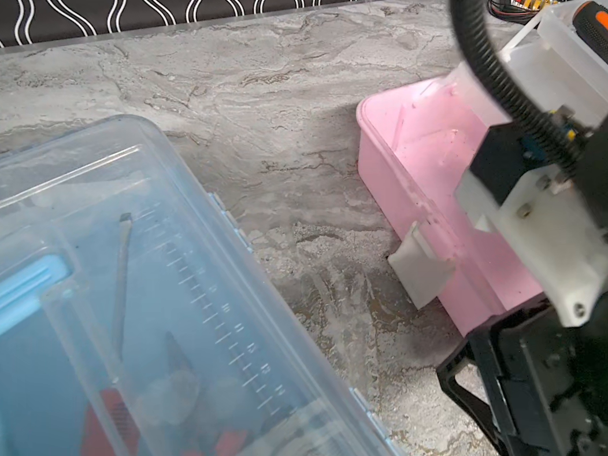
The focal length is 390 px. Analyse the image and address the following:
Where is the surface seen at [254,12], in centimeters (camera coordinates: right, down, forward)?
(-5.6, -25.7, 52.9)

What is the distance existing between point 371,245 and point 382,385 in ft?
0.34

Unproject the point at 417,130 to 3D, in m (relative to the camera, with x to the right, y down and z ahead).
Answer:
(0.112, -0.090, 0.366)

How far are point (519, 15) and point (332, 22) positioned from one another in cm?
29.1

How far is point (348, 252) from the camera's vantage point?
1.044ft

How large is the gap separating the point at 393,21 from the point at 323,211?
0.30m

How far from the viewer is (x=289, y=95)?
0.41m

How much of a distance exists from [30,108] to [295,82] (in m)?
0.23

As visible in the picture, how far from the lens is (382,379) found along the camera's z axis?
0.27 m

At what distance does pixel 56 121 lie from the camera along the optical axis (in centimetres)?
39.0

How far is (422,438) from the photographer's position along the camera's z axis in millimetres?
253

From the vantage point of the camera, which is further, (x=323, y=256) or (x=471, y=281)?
(x=323, y=256)

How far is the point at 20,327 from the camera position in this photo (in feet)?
0.55

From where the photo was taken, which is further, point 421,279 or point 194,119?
point 194,119

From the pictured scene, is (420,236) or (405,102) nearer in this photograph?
(420,236)

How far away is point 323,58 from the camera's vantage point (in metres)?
0.45

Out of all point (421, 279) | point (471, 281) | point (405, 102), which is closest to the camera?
point (471, 281)

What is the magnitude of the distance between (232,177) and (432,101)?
0.637 feet

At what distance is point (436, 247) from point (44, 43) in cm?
44.4

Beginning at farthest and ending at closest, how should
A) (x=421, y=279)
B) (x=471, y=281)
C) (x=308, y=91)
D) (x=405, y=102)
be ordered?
(x=308, y=91)
(x=405, y=102)
(x=421, y=279)
(x=471, y=281)

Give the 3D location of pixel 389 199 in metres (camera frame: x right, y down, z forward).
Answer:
(0.073, -0.023, 0.318)

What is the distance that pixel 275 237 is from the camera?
1.074 ft

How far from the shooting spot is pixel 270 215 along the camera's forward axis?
0.34 metres
